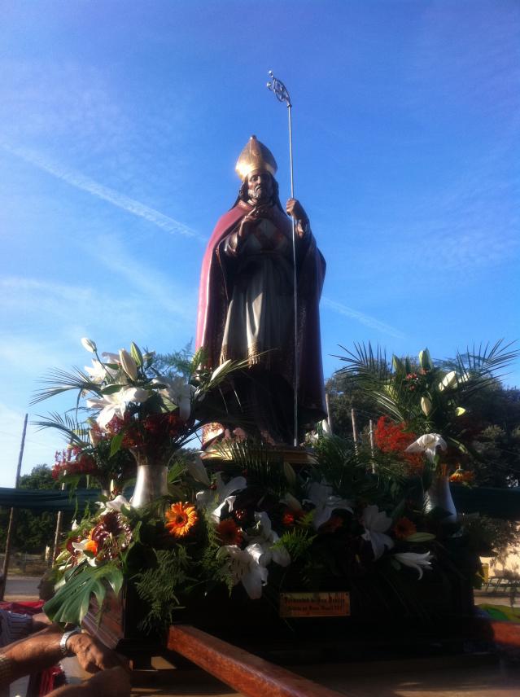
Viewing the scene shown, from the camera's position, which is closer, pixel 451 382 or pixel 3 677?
pixel 3 677

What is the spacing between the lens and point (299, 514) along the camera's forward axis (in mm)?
3264

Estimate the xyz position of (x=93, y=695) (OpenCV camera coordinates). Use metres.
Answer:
(-0.57, 1.20, 2.21)

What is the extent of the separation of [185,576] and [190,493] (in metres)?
0.64

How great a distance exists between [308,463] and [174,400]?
1124mm

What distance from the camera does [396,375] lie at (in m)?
4.91

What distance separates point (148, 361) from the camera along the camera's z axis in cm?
372

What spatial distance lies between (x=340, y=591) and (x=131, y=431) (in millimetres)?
1361

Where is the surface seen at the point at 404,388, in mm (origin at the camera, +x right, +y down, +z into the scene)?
(1092, 304, 4820)

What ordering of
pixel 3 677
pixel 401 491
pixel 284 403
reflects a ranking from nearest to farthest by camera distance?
1. pixel 3 677
2. pixel 401 491
3. pixel 284 403

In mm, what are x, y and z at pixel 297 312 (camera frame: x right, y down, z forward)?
(340, -329, 5801)

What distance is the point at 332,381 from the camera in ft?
75.5

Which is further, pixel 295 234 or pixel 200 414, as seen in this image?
pixel 295 234

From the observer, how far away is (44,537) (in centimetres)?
2788

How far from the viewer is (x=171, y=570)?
287cm

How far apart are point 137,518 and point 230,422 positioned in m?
0.90

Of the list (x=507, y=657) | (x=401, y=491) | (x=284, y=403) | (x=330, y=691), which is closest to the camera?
(x=330, y=691)

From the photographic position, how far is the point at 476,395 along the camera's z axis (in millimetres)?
5285

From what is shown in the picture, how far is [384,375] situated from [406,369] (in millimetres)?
225

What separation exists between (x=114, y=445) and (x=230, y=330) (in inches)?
95.5

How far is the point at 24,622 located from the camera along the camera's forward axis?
3805 mm

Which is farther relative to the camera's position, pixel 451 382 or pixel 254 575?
pixel 451 382

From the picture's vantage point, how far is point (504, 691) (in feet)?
8.65
